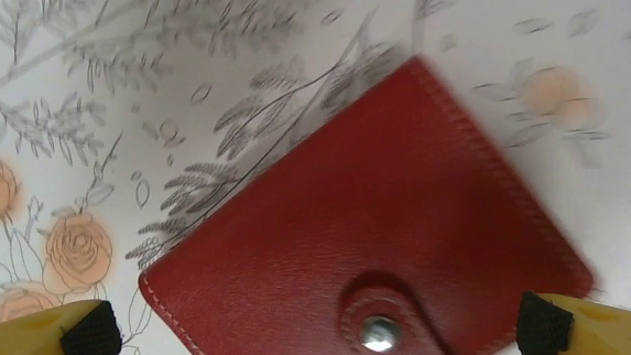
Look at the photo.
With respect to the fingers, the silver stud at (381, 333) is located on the right.
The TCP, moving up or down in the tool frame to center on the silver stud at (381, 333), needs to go 0.02 m down.
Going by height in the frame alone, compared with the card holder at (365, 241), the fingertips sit lower.
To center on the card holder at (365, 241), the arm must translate right.
